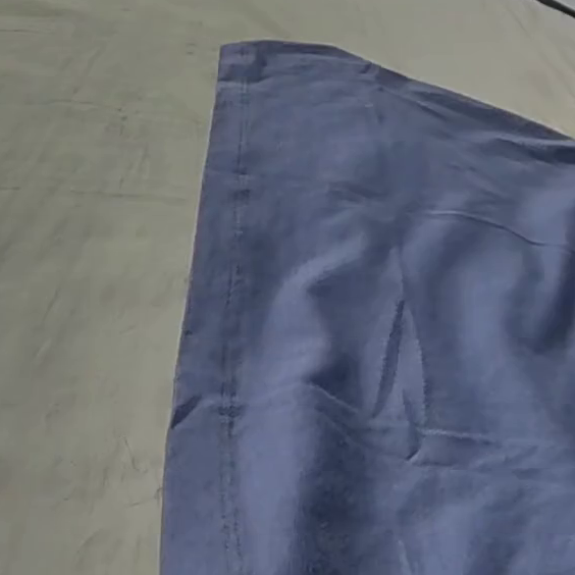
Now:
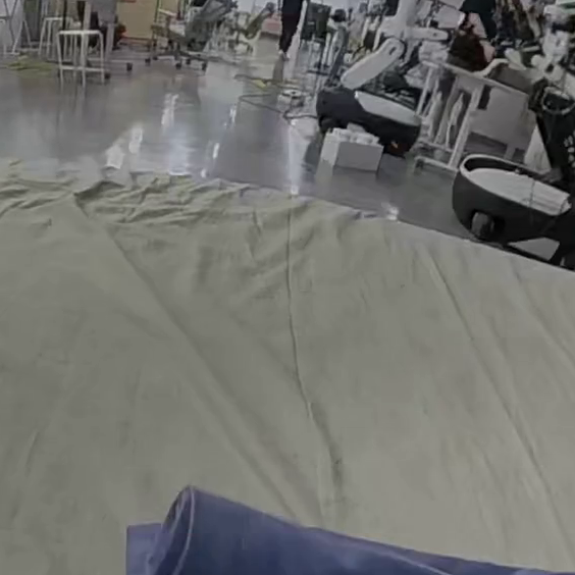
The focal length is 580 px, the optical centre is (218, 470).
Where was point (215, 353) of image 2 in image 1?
[282, 14]
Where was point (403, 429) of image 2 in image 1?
[478, 90]
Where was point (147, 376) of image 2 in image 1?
[212, 21]
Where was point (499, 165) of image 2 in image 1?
out of view
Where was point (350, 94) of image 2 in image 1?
out of view
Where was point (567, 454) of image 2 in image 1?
out of view
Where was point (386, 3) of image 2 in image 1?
out of view
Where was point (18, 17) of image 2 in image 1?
out of view
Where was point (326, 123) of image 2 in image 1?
out of view
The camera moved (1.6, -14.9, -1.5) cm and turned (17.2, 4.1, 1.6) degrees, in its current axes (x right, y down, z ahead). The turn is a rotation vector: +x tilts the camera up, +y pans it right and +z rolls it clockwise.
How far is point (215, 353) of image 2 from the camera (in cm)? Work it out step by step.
Same point in image 1: (282, 14)
Lens distortion: too large to triangulate
Depth by eye ≈ 50.4 cm
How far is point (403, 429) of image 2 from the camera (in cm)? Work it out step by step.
Same point in image 1: (478, 90)
Lens distortion: too large to triangulate
Depth by eye ≈ 47.1 cm
